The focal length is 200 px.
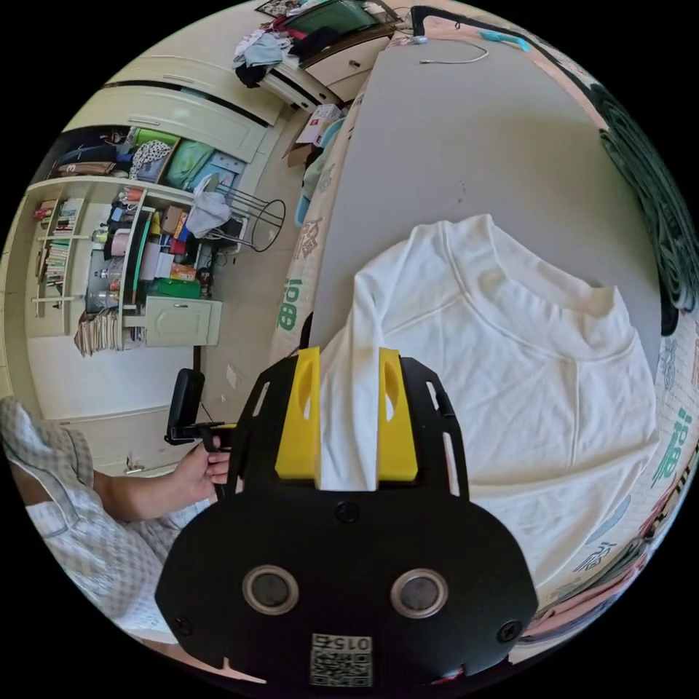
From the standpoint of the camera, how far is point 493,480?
148 mm

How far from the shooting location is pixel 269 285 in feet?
3.790

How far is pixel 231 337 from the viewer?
4.898 feet

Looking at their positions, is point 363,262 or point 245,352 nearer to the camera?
point 363,262

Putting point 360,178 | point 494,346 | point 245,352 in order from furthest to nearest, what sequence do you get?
1. point 245,352
2. point 360,178
3. point 494,346

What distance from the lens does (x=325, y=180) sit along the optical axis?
1.015ft

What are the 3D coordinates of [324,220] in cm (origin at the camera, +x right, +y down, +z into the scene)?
(-4.2, -22.8, 29.9)

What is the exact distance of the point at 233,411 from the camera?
1558 millimetres

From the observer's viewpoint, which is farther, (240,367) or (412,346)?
(240,367)

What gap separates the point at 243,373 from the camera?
1387 millimetres

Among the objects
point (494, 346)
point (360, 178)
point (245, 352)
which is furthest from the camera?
point (245, 352)

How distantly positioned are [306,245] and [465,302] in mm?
285

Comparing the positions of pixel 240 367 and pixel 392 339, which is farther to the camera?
pixel 240 367

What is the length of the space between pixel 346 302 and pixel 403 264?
0.090 m

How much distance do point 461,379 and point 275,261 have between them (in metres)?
1.243

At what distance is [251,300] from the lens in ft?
4.202

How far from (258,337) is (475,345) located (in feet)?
4.220

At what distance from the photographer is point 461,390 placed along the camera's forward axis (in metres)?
0.171

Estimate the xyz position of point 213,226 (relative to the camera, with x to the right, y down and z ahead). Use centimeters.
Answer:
(-69.2, -66.0, 78.3)

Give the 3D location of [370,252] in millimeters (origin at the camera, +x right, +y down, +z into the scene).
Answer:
(26, -127, 231)

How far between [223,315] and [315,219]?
163.1cm

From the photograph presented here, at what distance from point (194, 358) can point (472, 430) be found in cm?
265.4

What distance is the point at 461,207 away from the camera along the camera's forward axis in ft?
0.540
